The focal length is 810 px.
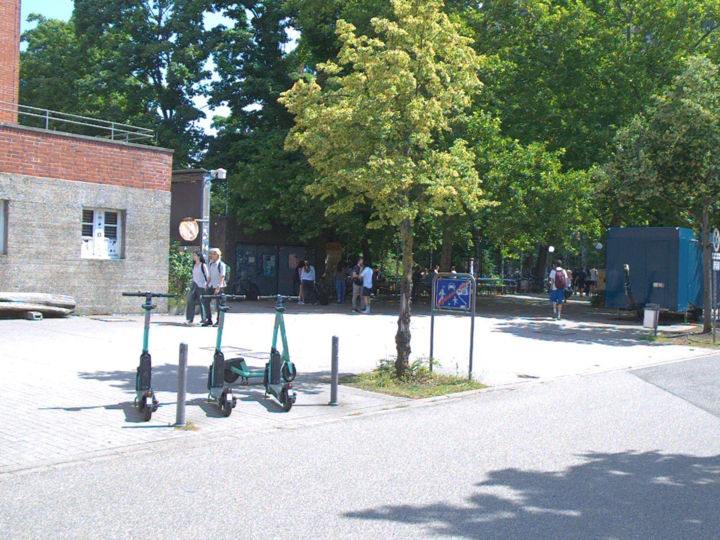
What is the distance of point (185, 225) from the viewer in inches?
896

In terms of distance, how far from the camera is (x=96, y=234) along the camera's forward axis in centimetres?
2063

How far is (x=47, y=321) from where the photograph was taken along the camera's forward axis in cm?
1871

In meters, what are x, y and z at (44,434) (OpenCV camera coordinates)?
(-2.95, 1.47, 7.83)

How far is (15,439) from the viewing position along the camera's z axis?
25.0 ft

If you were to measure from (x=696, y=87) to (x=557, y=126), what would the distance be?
1437cm

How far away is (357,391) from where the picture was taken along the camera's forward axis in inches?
435

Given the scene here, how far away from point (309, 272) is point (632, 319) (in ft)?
40.4

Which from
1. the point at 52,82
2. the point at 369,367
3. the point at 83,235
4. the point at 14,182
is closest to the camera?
the point at 369,367

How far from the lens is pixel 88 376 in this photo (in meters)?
11.4

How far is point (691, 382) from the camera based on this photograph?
42.6ft

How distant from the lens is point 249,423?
28.5ft

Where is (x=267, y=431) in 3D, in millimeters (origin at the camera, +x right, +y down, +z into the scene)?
(-946, 1575, 8435)

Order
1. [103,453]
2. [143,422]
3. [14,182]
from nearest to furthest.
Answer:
[103,453] < [143,422] < [14,182]

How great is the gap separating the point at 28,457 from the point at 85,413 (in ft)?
5.80

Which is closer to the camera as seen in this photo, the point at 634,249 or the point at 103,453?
the point at 103,453

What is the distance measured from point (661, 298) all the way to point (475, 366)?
1344 centimetres

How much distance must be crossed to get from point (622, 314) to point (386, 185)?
21.1 m

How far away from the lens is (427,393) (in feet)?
36.3

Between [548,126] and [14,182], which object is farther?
[548,126]

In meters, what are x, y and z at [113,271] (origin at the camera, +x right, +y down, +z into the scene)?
(-6.12, 0.04, 20.72)

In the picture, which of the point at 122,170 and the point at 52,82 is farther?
the point at 52,82

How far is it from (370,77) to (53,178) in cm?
996
